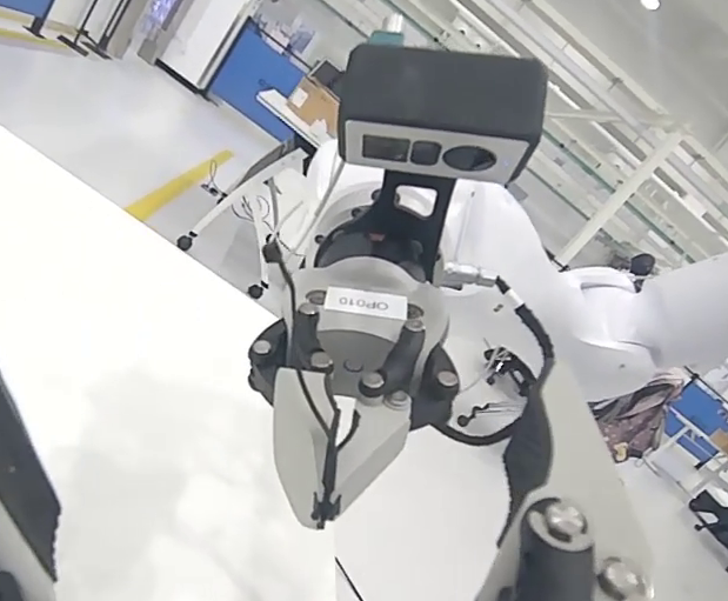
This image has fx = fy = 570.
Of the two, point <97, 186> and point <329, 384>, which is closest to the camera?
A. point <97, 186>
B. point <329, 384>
B
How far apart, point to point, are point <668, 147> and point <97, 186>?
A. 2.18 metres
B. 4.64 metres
B
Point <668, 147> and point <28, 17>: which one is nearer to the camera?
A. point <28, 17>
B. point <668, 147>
A
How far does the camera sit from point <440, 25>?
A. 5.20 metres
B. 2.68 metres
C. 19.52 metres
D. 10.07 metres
A
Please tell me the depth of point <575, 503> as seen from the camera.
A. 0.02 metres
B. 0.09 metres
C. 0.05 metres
B
